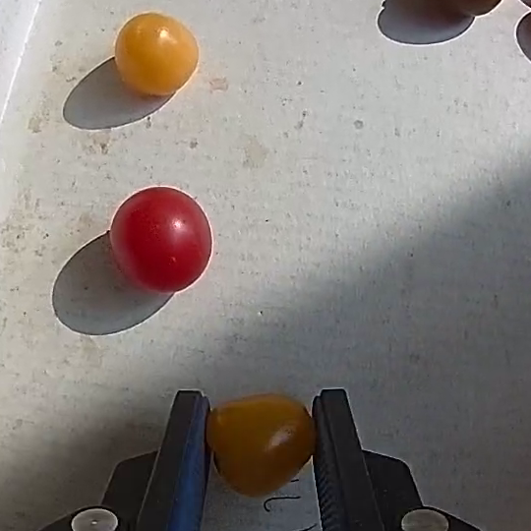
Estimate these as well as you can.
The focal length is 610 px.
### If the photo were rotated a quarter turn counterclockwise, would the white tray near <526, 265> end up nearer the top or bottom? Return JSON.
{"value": "top"}

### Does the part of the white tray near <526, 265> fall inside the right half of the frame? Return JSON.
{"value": "yes"}

